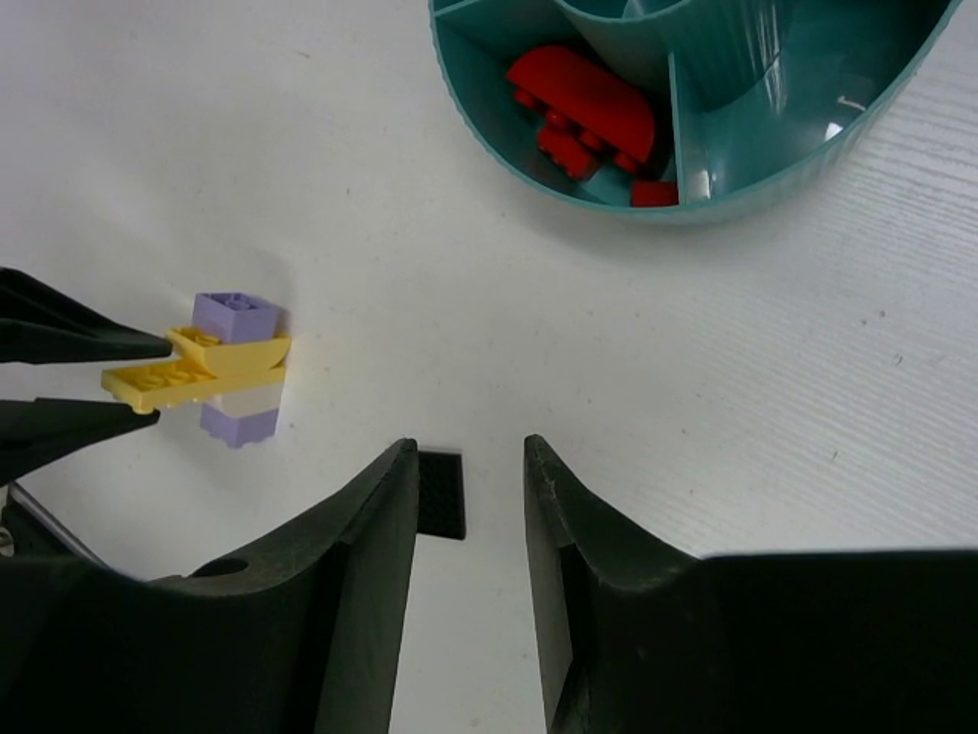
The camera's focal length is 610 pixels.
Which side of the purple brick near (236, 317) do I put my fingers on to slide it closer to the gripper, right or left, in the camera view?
left
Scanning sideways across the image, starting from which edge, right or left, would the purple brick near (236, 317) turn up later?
right
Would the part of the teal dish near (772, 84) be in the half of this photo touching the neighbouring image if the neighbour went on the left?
no
